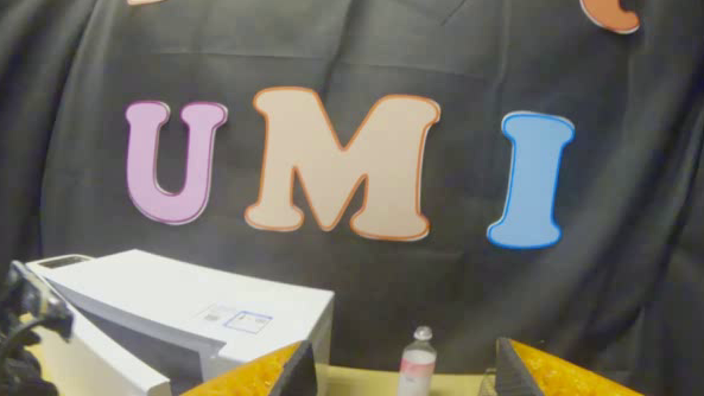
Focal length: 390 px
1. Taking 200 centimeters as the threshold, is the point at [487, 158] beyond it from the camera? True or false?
false
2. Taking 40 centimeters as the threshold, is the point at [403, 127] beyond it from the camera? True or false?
true
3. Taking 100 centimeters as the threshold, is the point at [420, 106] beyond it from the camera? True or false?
false
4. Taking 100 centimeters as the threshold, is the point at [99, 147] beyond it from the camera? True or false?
false
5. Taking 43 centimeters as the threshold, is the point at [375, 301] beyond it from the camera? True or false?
true
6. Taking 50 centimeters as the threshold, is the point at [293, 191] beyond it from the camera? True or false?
true
